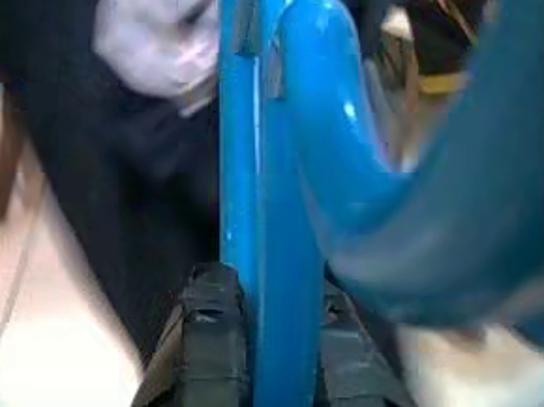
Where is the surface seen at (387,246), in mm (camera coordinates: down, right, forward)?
(3, 9, 61)

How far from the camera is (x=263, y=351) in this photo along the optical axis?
7.2 cm

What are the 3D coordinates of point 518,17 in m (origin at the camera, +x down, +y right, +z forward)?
(-0.013, 0.018, 0.057)

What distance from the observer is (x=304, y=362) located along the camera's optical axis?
0.235 feet

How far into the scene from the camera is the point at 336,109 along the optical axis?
2.59 inches

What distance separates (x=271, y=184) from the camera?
2.72 inches

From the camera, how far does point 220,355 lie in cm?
7.5

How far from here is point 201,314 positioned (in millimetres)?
81

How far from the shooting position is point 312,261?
6.9cm

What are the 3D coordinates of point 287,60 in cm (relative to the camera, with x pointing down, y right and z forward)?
(-1.3, 0.1, 7.0)

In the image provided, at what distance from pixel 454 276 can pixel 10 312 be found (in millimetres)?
973

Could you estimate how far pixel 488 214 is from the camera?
0.06 metres

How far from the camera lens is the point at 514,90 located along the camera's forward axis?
5.8cm
